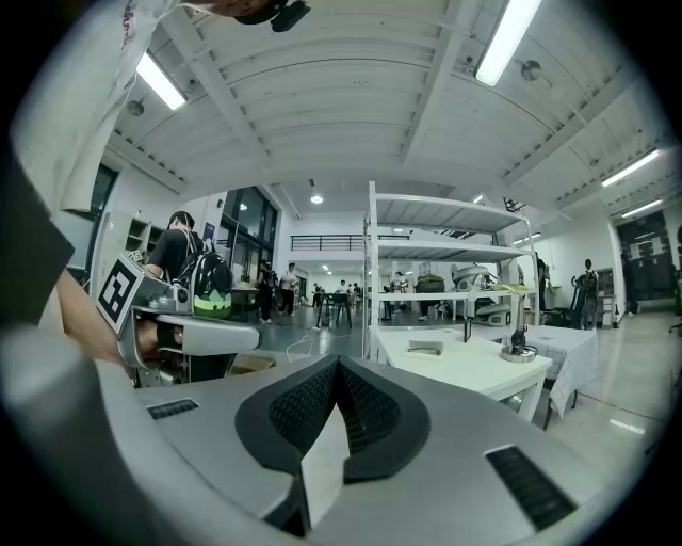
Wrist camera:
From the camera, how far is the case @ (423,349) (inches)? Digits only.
24.3
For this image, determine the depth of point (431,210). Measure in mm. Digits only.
1398
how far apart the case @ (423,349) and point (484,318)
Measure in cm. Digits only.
153.3
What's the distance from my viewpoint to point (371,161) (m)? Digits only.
1.876
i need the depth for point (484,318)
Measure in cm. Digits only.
144.6
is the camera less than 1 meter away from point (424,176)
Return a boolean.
False
